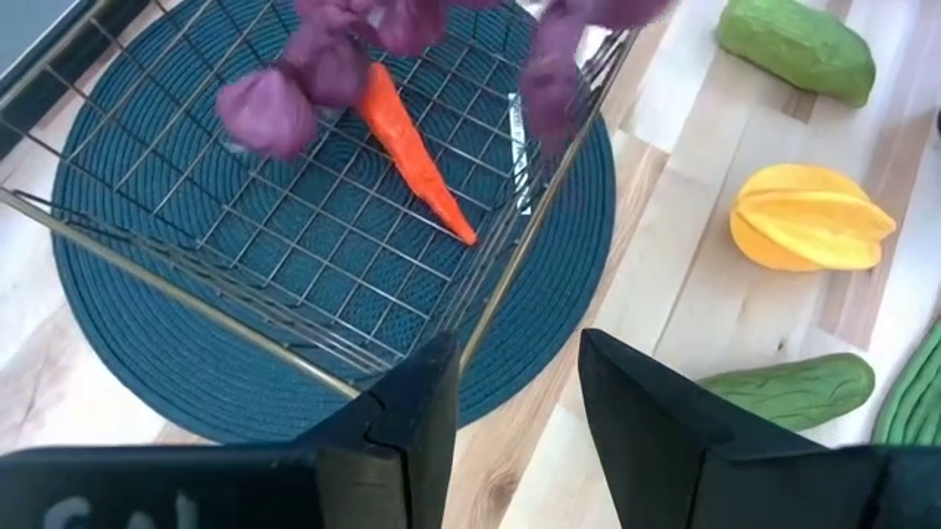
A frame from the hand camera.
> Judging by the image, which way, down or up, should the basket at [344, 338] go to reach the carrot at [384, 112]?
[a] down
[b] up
b
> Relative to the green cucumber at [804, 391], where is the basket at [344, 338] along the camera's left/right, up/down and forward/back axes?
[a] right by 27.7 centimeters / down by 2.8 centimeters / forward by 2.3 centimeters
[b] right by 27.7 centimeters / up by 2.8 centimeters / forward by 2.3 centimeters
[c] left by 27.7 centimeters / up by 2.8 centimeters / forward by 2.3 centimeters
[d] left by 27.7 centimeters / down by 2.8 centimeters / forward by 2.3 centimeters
c
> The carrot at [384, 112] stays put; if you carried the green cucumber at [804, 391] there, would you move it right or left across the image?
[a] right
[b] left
b
